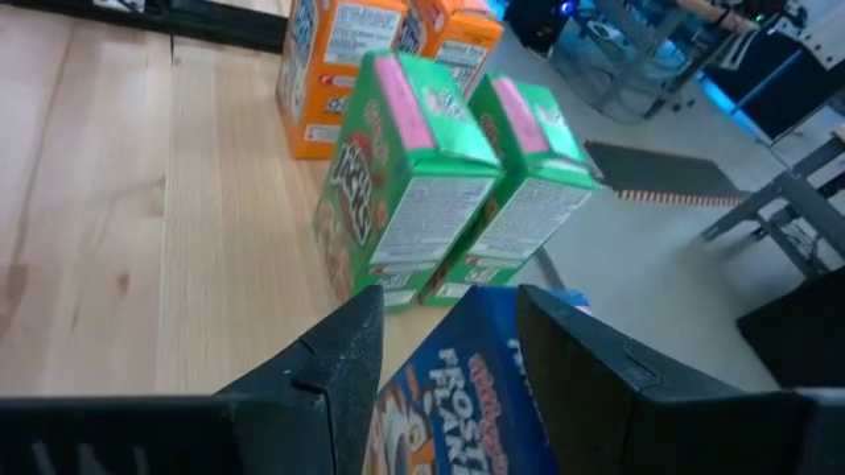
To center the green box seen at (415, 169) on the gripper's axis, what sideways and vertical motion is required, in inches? 0.5 in to the left, 1.0 in up.
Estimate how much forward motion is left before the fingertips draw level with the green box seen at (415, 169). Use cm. 5.5 cm.
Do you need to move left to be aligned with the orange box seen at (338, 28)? Yes.
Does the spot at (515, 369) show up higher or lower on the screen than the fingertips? Lower.
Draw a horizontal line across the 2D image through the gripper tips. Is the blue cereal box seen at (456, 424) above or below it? Below.
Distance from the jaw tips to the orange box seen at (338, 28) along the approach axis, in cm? 15.6 cm.
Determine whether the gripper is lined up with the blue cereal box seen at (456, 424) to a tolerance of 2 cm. No.
